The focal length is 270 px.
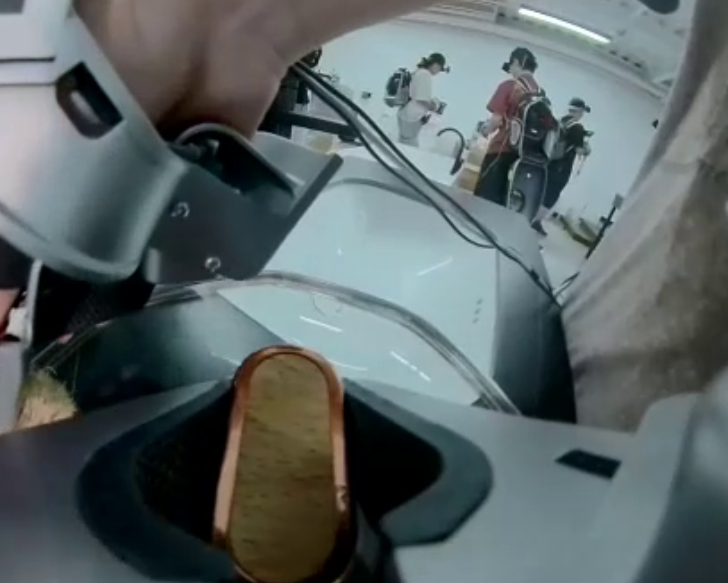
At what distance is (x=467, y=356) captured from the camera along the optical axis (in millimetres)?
226

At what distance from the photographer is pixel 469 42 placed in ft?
10.555

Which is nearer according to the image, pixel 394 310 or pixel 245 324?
pixel 245 324

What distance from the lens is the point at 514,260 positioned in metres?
0.412

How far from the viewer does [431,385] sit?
0.193 meters

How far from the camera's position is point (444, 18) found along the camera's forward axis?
123.50 inches

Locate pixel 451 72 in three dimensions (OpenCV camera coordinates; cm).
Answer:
(161.5, -335.1, 354.9)

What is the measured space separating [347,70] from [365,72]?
38.0 cm

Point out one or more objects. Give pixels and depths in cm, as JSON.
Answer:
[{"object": "lid", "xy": [403, 329], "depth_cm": 22.5}, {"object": "knob", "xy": [283, 467], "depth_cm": 5.7}]

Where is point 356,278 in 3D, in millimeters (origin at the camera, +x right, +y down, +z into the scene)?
(-7, -13, 278)

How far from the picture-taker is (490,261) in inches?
15.18

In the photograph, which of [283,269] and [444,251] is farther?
[444,251]

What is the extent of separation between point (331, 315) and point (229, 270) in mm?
122

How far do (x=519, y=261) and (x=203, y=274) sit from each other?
442 mm

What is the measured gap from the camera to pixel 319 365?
81 millimetres

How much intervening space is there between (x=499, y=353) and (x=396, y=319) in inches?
3.89

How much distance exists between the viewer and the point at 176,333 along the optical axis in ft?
0.512

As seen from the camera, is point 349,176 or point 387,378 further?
point 349,176
